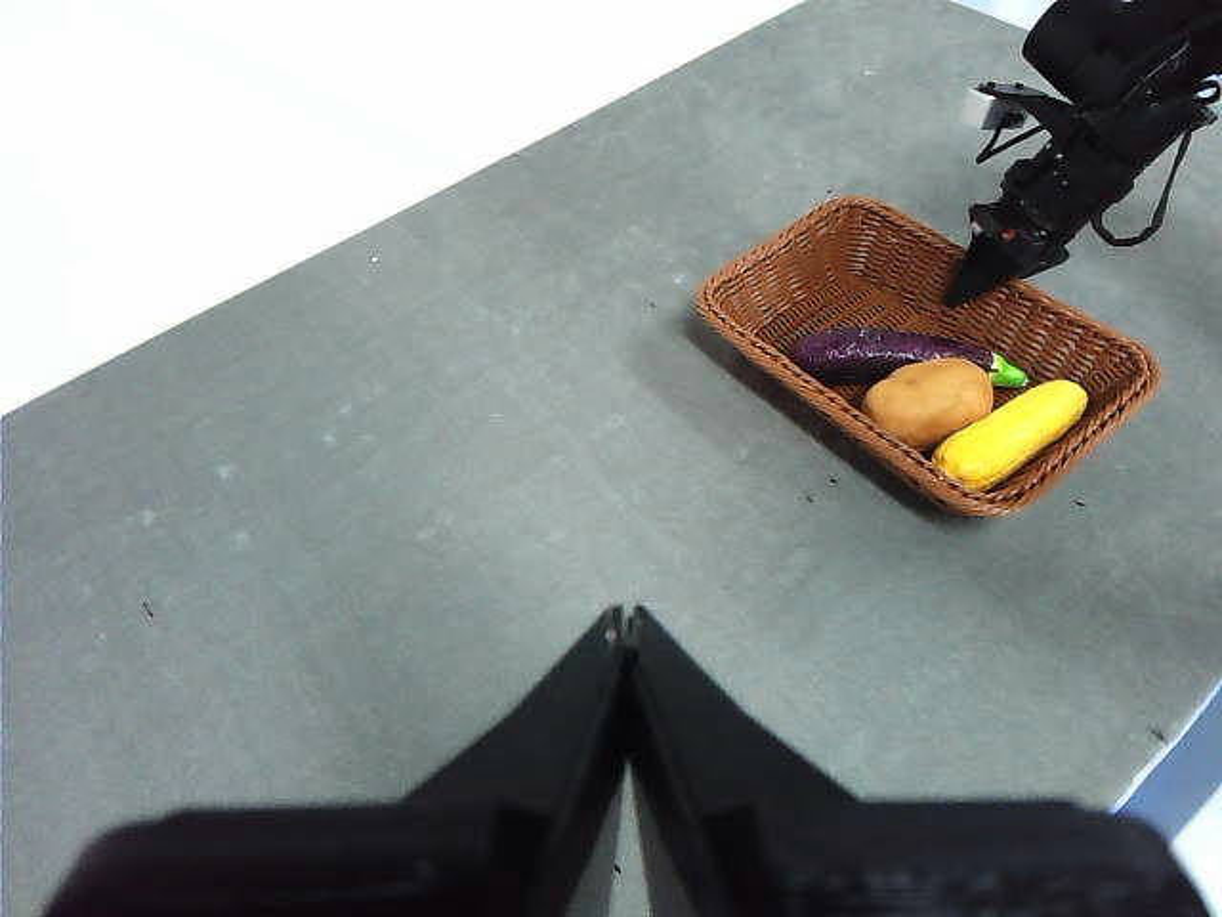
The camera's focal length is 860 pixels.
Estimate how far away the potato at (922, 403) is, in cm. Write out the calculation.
True size ≈ 8.3 cm
Opposite edges: (881, 427), (981, 369)
Apparent size = √((981 - 881)² + (427 - 369)²) = 116 px
Distance = focal length × true size / apparent size = 860 × 8.3 / 116 = 61.5 cm
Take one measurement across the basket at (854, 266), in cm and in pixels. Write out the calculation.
True size ≈ 28.4 cm
Opposite edges: (738, 259), (1088, 452)
Apparent size = √((1088 - 738)² + (452 - 259)²) = 400 px
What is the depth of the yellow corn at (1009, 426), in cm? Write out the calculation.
True size ≈ 3.8 cm
Opposite edges: (999, 409), (1028, 458)
Apparent size = √((1028 - 999)² + (458 - 409)²) = 57 px
Distance = focal length × true size / apparent size = 860 × 3.8 / 57 = 57.3 cm
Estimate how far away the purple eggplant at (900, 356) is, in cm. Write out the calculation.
True size ≈ 15.2 cm
Opposite edges: (795, 354), (1005, 359)
Apparent size = √((1005 - 795)² + (359 - 354)²) = 210 px
Distance = focal length × true size / apparent size = 860 × 15.2 / 210 = 62.2 cm
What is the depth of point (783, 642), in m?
0.556
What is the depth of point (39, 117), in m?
0.627
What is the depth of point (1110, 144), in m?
0.534
